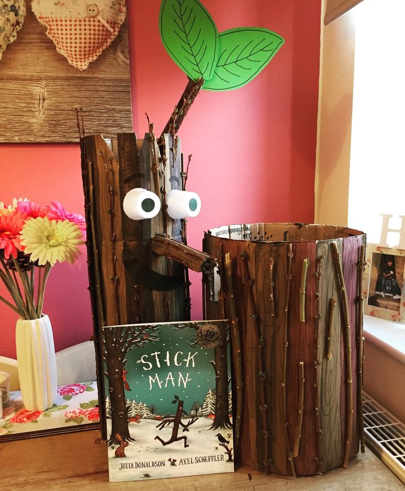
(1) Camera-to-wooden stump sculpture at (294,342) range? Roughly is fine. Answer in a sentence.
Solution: Along the camera's viewing axis, the wooden stump sculpture at (294,342) is 92 centimeters out.
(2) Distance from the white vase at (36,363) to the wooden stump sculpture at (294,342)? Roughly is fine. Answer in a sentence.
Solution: The direct distance between the wooden stump sculpture at (294,342) and the white vase at (36,363) works out to 52 centimeters.
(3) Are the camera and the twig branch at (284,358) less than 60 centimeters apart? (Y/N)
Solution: N.
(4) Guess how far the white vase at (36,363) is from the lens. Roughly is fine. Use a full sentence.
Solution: The distance between the camera and the white vase at (36,363) comes out to 112 centimeters.
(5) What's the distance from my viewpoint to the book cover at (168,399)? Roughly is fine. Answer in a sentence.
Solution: The camera sees the book cover at (168,399) at a depth of 95 centimeters.
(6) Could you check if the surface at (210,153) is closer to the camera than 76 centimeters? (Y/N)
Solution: N.
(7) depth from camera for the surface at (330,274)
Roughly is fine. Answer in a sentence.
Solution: The camera is separated from the surface at (330,274) by 91 centimeters.
